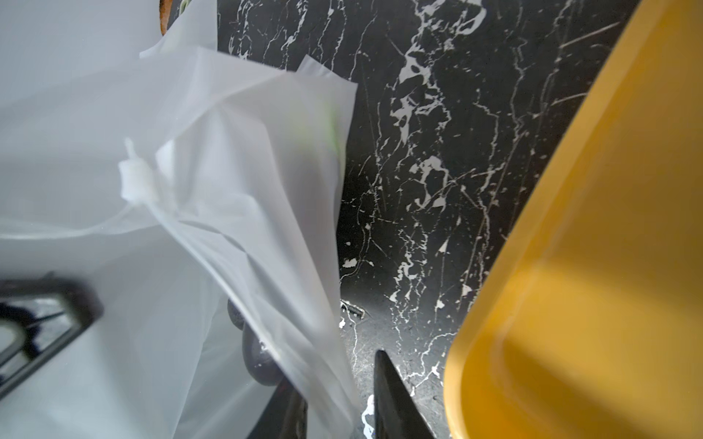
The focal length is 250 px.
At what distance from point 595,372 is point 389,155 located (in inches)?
7.38

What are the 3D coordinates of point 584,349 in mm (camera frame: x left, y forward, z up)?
(-142, 143, -69)

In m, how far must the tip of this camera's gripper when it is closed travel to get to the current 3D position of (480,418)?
0.092

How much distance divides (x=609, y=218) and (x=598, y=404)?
0.324ft

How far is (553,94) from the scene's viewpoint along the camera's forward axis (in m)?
0.165

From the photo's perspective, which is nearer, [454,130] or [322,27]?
[454,130]

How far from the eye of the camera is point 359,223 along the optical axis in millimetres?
228

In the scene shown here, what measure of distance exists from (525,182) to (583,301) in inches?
2.96

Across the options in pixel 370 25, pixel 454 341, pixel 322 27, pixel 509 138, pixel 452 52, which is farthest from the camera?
pixel 322 27

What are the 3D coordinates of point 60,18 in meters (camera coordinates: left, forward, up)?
(0.458, 0.401, 0.311)

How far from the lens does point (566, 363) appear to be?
14.7 cm

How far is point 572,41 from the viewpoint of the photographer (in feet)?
0.533

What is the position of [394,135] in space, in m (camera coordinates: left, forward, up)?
(-0.047, 0.218, 0.072)

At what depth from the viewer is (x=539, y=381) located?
0.153 metres

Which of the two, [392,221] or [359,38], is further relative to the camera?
[359,38]

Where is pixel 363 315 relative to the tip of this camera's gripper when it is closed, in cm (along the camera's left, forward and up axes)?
(-1.8, 12.3, -2.6)

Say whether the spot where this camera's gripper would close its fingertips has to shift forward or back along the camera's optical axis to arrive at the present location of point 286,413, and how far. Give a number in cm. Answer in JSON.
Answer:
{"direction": "back", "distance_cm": 3.1}

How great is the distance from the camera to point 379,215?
21.9 cm

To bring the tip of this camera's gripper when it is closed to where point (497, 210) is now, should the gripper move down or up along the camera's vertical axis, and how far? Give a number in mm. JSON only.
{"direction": "up", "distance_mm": 58}

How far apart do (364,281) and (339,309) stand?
0.113 ft

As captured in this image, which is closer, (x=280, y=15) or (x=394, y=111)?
(x=394, y=111)

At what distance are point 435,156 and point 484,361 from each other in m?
0.143

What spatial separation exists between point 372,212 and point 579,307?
0.147 meters

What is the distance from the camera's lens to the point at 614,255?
140 mm

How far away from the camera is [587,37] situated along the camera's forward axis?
159 millimetres

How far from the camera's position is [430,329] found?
0.625 ft

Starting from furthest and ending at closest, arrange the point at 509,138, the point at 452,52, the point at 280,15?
the point at 280,15, the point at 452,52, the point at 509,138
